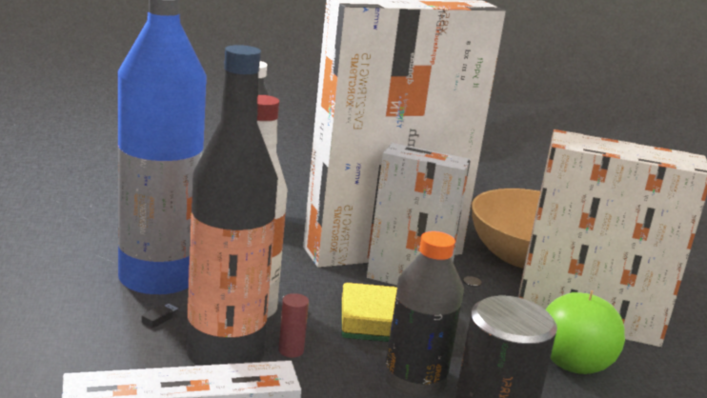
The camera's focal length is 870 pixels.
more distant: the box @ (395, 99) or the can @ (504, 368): the box
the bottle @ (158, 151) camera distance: 0.87 metres
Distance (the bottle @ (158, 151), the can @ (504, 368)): 0.40 metres
